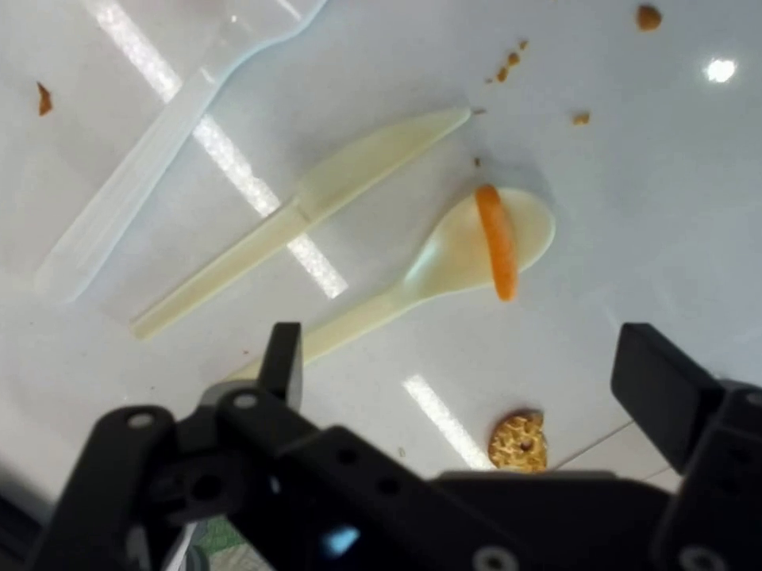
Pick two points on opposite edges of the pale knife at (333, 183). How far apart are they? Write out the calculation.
Physical span ~ 13.2 cm
Edge pixels: (143, 313), (441, 111)
Span in the image = sqrt((441 - 143)**2 + (313 - 111)**2) = 360 px
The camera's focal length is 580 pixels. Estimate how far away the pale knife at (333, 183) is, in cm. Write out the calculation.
Distance from the camera = focal length * physical span / span in the image = 580 * 13.2 / 360 = 21.3 cm
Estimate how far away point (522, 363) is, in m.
0.239
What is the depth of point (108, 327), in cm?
22.5
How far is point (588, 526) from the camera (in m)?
0.085
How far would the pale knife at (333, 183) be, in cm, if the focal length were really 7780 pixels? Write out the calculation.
Distance from the camera = focal length * physical span / span in the image = 7780 * 13.2 / 360 = 285.3 cm
